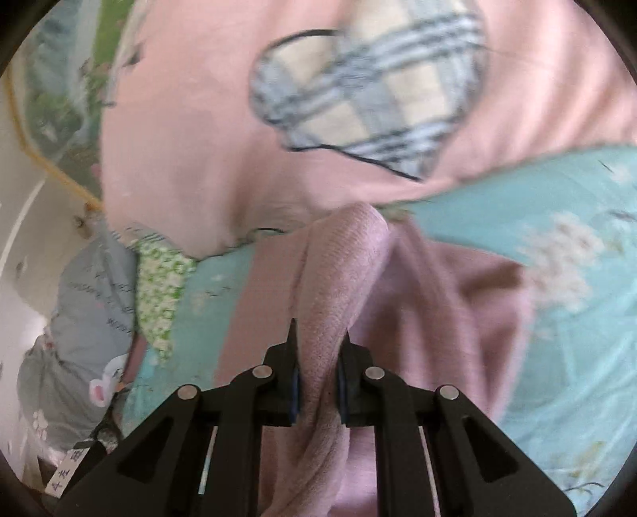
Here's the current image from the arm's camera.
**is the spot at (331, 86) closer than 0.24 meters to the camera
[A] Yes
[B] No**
[A]

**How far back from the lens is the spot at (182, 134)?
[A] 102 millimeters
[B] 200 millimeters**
[B]

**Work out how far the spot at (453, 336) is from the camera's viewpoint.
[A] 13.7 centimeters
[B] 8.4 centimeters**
[A]

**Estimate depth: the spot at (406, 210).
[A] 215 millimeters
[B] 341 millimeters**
[A]

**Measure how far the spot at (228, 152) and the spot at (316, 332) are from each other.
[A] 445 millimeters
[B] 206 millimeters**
[B]

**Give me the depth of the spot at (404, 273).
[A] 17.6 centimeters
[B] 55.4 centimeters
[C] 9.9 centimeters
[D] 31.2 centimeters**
[A]

